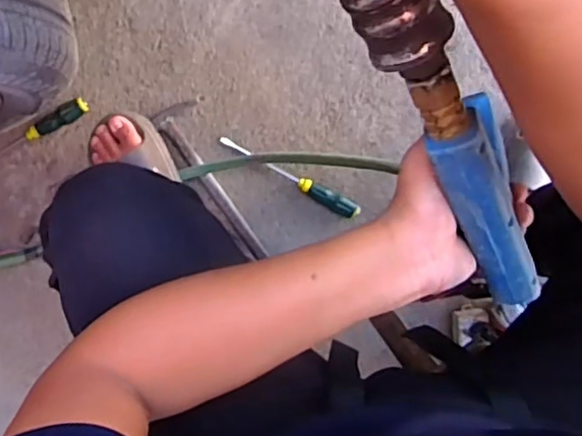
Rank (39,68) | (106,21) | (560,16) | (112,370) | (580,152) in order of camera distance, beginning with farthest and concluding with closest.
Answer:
(106,21), (39,68), (112,370), (580,152), (560,16)

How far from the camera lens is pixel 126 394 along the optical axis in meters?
0.37

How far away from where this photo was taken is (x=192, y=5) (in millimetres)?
923

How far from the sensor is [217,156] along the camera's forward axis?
3.134 ft

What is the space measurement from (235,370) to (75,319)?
146mm

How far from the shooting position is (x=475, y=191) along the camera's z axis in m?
0.39

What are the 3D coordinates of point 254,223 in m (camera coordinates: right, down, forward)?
(-0.061, 0.009, 0.970)

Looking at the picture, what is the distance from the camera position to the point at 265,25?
0.95 meters

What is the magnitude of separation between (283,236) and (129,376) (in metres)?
0.61

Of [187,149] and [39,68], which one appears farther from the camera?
[187,149]

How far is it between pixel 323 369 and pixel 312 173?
1.432 feet

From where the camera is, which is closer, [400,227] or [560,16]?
[560,16]

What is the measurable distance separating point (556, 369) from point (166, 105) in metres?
0.64

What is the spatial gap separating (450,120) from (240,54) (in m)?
0.63

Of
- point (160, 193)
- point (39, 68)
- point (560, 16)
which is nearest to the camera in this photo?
point (560, 16)

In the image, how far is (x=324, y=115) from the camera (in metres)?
0.97

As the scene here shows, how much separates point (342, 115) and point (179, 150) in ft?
0.88

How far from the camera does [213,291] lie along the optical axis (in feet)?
1.33

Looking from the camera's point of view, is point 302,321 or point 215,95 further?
point 215,95

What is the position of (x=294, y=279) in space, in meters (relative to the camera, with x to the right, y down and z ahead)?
(0.002, 0.043, 0.408)

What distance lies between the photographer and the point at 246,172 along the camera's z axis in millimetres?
958

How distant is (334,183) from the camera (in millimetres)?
980

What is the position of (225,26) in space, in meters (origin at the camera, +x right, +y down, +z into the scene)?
(-0.105, -0.302, 0.936)
